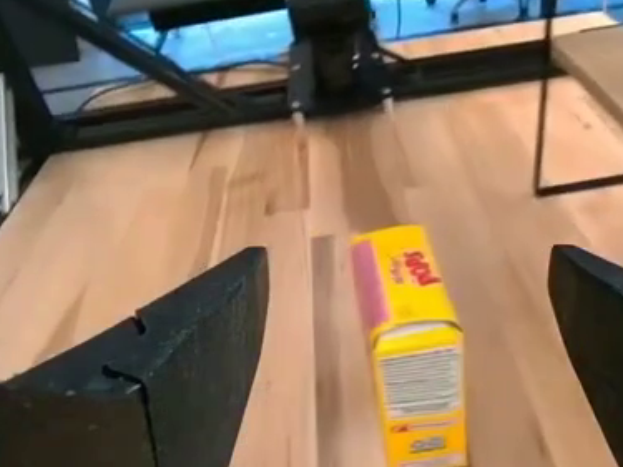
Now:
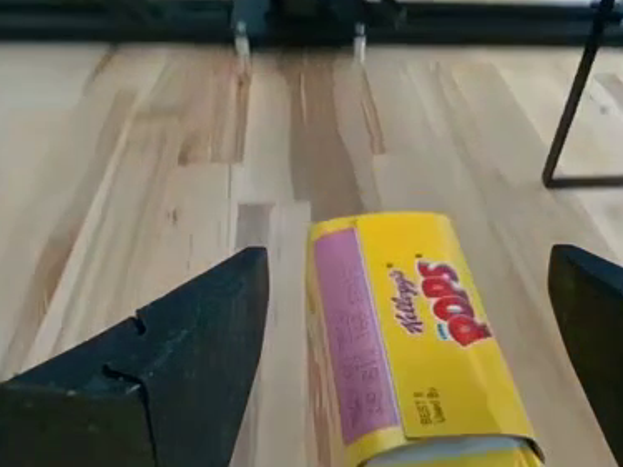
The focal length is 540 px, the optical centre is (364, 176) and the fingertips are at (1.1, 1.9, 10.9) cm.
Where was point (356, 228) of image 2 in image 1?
[371, 240]
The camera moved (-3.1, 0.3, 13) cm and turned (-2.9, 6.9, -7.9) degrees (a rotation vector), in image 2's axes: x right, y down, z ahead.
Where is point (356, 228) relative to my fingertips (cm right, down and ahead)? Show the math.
In image 1: (371, 240)
Lens distortion: small
Corrected for the turn = (371, 240) rotated by (2.9, -6.9, 7.9) degrees = (299, 209)
Disparity in x = 299 - 356 = -57 px
Pixels from centre = 299 - 364 = -65 px
Depth = (focal length · move right - pixels from centre · move ahead) / disparity = (540 · (-3.1) - (-65) · 13) / (-57) = (-1674 - (-845)) / (-57) = -829 / (-57) = 14.5 cm
Right of the camera = (x - centre x) · depth / focal length = (356 - 364) · 14.5 / 540 = -0.2 cm
Down from the camera = (y - centre y) · depth / focal length = (228 - 176) · 14.5 / 540 = 1.4 cm
From the fingertips = (right, down, depth) - fingertips = (-0.2, 1.4, 14.5) - (1.1, 1.9, 10.9) = (-1.3, -0.5, 3.6) cm
Between the fingers? no
